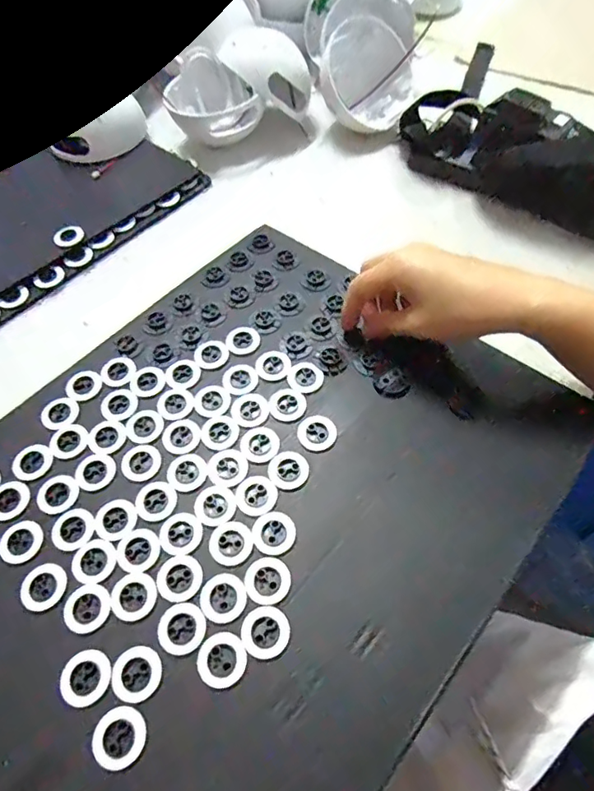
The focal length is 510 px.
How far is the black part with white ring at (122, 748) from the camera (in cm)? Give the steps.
Endpoints: (119, 706), (119, 771)
Actual size ~ 3.6 cm
Size in the image = 771 - 706 = 65 px
Distance = focal length * actual size / size in the image = 510 * 3.6 / 65 = 28.2 cm
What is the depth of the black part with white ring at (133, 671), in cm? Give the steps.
Endpoints: (137, 646), (137, 704)
Actual size ~ 3.4 cm
Size in the image = 704 - 646 = 58 px
Distance = focal length * actual size / size in the image = 510 * 3.4 / 58 = 29.9 cm
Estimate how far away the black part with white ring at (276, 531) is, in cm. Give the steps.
Endpoints: (273, 511), (274, 556)
Actual size ~ 3.0 cm
Size in the image = sqrt((274 - 273)**2 + (556 - 511)**2) = 45 px
Distance = focal length * actual size / size in the image = 510 * 3.0 / 45 = 34.0 cm
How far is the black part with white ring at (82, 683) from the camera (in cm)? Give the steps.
Endpoints: (84, 650), (84, 708)
Actual size ~ 3.4 cm
Size in the image = 708 - 650 = 58 px
Distance = focal length * actual size / size in the image = 510 * 3.4 / 58 = 29.9 cm
